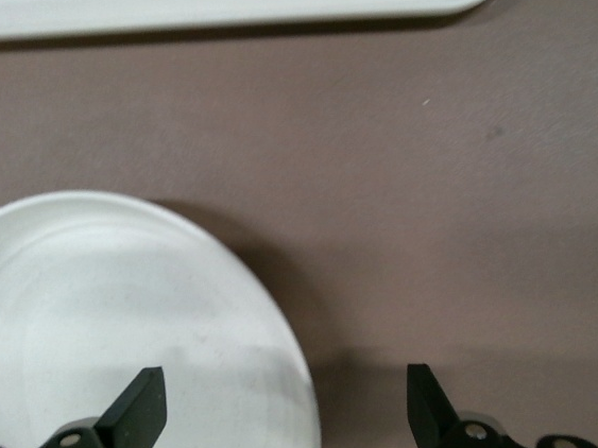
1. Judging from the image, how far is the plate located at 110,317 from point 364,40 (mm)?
My estimate is 167 mm.
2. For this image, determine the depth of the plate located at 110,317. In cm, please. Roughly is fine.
It's about 19 cm away.
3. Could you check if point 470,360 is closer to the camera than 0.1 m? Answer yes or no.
no
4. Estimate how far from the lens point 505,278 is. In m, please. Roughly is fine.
About 0.17 m from the camera.
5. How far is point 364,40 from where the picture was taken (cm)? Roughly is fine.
Roughly 17 cm.
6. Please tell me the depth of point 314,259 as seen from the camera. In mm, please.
Point 314,259 sits about 179 mm away.
